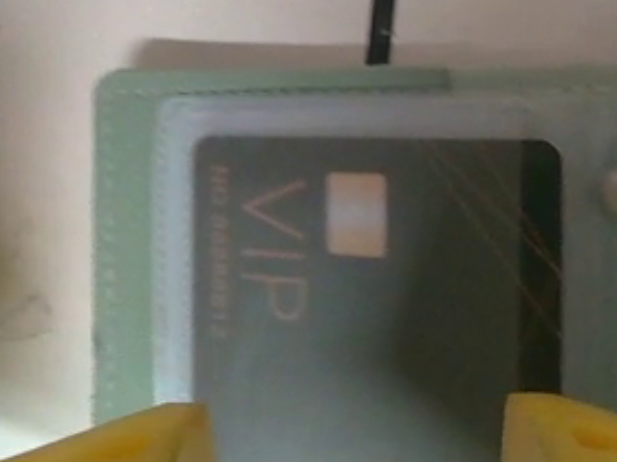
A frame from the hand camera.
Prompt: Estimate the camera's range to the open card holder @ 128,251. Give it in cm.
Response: 14.5

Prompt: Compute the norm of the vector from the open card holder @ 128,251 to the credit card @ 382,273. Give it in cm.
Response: 4.8

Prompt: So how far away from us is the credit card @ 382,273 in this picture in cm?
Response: 11.6

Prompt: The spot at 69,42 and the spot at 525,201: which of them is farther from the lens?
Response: spot at 69,42

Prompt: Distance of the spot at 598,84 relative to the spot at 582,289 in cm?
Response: 2.6

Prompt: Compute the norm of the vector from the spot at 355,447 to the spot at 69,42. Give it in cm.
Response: 8.3

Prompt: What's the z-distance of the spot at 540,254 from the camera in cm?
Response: 10.7

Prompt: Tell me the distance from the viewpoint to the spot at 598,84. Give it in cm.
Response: 10.7

